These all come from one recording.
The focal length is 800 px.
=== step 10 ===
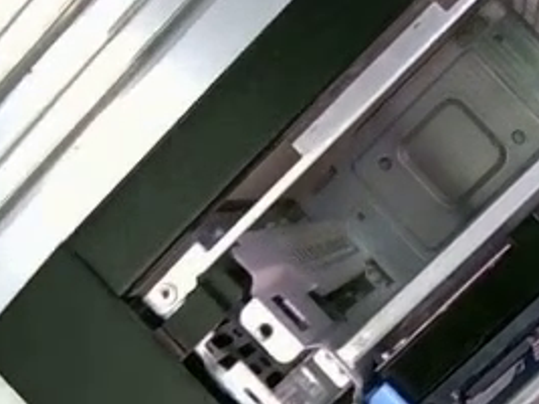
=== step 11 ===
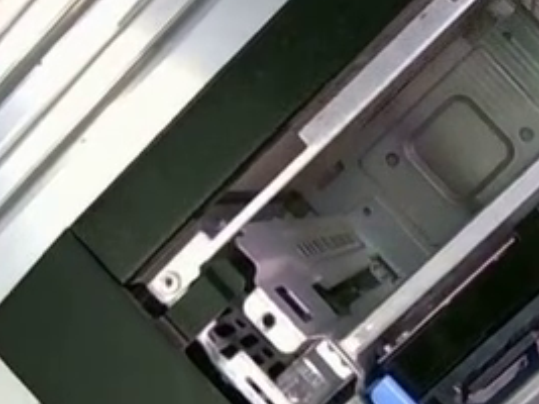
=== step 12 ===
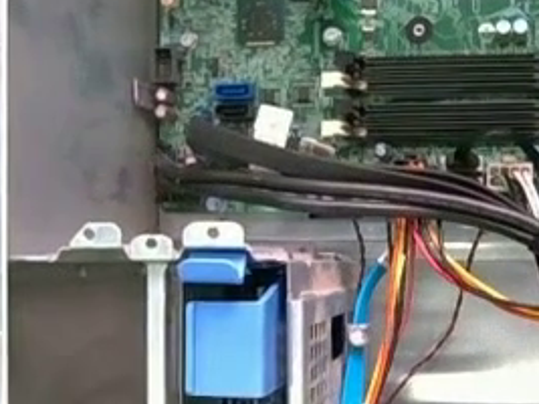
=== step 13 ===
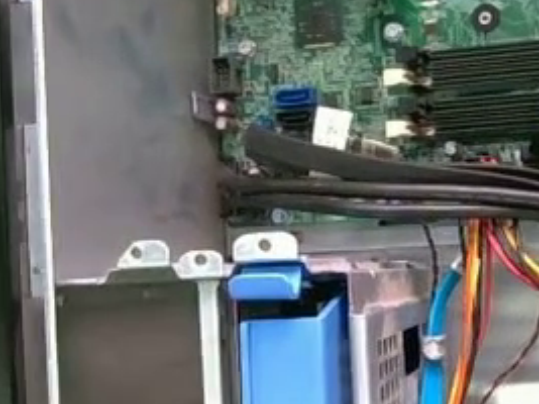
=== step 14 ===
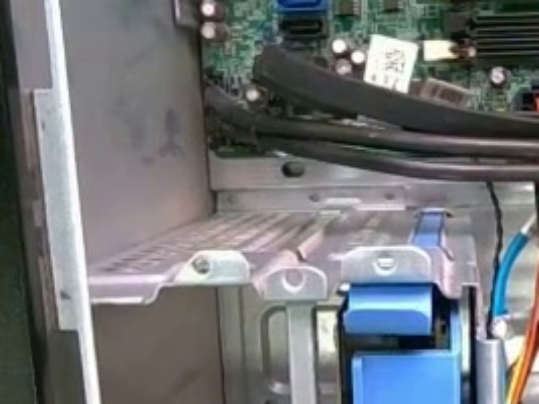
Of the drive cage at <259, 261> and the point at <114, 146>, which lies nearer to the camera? The drive cage at <259, 261>
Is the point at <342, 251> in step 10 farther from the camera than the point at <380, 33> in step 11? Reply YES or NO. YES
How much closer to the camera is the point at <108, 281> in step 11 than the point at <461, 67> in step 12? 15.4 cm
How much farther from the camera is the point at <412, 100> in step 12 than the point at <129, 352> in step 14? 11.4 cm
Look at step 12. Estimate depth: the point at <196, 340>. 22.1 cm
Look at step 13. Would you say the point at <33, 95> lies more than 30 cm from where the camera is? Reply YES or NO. NO
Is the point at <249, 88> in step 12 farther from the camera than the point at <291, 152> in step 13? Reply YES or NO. YES
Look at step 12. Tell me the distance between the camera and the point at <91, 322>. 32.7 cm
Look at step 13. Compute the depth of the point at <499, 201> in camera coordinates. 25.5 cm
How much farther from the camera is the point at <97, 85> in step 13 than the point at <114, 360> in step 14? 6.8 cm
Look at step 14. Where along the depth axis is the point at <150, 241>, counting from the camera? 25.0 cm
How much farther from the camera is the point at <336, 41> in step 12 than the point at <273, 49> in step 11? 18.5 cm
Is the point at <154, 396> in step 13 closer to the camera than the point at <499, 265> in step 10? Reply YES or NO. NO
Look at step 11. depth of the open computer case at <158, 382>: 18.6 cm
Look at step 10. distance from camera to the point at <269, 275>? 21.0 cm
